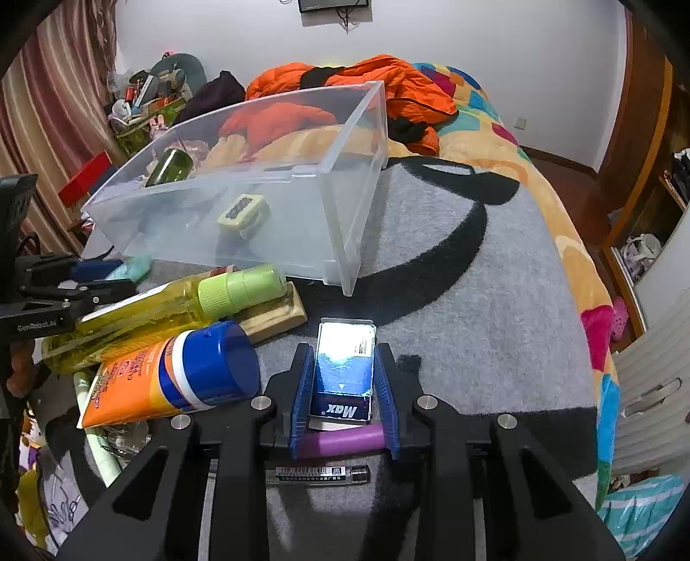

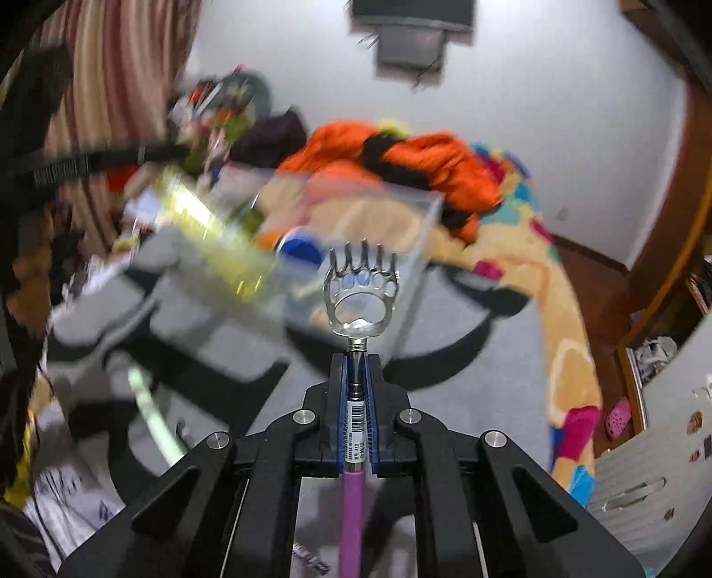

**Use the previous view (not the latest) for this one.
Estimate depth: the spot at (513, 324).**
122mm

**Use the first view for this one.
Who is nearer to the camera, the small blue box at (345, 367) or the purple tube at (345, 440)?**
the purple tube

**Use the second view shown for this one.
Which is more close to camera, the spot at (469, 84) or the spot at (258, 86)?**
the spot at (469, 84)

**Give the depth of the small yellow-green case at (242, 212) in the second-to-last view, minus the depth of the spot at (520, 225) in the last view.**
-525mm

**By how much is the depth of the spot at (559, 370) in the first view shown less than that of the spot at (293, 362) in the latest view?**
113mm

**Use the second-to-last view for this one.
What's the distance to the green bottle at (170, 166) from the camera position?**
223mm

